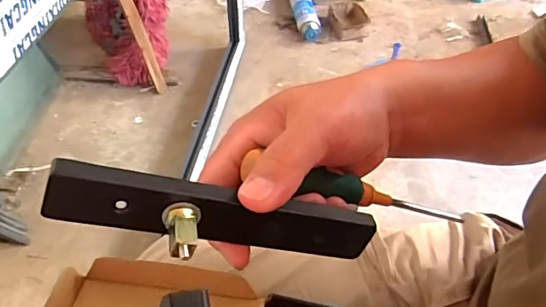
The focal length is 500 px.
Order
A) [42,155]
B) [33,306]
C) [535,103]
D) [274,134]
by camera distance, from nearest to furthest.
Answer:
[274,134], [535,103], [33,306], [42,155]

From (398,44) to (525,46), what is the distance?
47.79 inches

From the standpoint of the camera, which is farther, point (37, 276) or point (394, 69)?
point (37, 276)

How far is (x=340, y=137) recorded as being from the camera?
0.281 m

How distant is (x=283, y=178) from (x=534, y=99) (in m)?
0.255

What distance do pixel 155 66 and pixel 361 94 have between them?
109.1 cm

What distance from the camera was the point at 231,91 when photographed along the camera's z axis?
4.640ft

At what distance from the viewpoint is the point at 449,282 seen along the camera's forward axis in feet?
1.423

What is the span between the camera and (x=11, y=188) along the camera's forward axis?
113.0 centimetres

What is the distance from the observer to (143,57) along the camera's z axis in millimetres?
1345

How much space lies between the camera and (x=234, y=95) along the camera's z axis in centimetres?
139.8

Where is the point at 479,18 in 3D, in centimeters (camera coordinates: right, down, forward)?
(73.2, -47.8, 171.2)

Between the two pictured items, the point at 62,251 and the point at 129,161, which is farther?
the point at 129,161

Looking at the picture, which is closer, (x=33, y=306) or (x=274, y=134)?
(x=274, y=134)

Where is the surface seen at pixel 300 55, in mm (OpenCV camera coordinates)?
(86, -302, 1512)

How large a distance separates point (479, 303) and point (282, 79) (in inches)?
42.86

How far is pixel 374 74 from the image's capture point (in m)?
0.344

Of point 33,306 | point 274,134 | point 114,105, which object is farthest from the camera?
point 114,105

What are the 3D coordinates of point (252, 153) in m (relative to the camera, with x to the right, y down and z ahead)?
(-0.012, 0.000, 0.289)

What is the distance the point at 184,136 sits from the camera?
125.7 cm

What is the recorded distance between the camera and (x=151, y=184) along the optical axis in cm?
24.4

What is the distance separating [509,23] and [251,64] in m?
0.963

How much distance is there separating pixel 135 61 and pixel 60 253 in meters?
0.553
